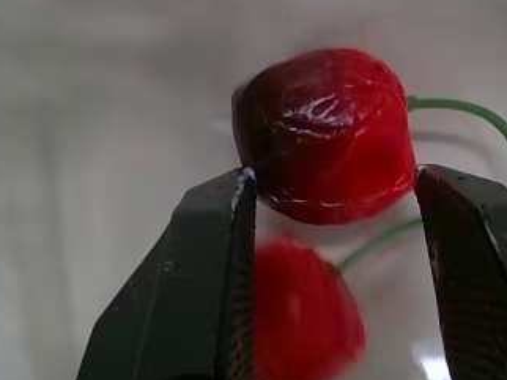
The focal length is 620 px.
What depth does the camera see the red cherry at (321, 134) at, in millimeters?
Approximately 97 millimeters.
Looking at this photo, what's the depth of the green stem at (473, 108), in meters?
Approximately 0.115 meters.
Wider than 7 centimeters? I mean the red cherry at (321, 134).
No.
